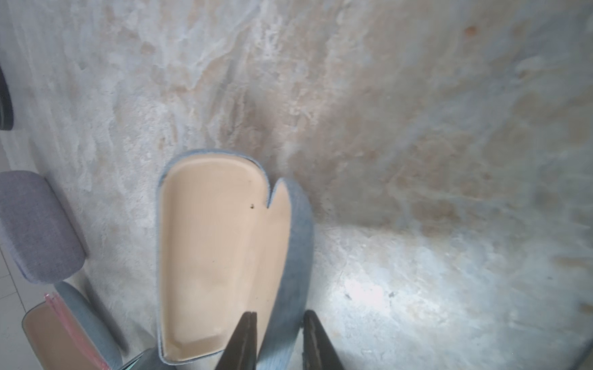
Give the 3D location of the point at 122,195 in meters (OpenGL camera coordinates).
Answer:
(-0.191, -0.011, -0.234)

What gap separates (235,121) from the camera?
0.475 ft

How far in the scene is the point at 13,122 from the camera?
327mm

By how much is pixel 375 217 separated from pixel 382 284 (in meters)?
0.036

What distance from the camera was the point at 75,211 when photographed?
29.9cm

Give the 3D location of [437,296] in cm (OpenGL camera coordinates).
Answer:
(6.6, -5.0, -11.3)

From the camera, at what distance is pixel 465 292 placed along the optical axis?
10.7cm

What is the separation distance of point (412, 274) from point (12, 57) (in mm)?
505

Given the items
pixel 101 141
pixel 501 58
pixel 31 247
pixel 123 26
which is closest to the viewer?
pixel 501 58

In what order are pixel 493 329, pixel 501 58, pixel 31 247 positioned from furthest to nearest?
1. pixel 31 247
2. pixel 493 329
3. pixel 501 58

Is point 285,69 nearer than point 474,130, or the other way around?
point 474,130

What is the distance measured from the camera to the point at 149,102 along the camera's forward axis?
0.179m

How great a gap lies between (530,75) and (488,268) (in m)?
0.069

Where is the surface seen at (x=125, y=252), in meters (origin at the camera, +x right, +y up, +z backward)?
(-0.212, -0.077, -0.263)

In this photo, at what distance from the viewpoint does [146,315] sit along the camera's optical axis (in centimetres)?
27.8

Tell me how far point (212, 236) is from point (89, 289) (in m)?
0.406

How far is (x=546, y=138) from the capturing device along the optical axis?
85mm

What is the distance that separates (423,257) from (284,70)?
11.1 centimetres

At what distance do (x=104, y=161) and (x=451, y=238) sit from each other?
30.9 cm

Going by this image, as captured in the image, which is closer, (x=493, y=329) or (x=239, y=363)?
(x=239, y=363)

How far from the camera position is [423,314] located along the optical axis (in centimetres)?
11.8

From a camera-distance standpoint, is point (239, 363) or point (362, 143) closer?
point (239, 363)

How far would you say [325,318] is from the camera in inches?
5.76
